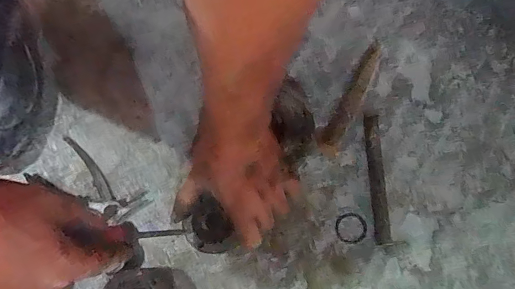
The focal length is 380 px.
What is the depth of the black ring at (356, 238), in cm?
43.0
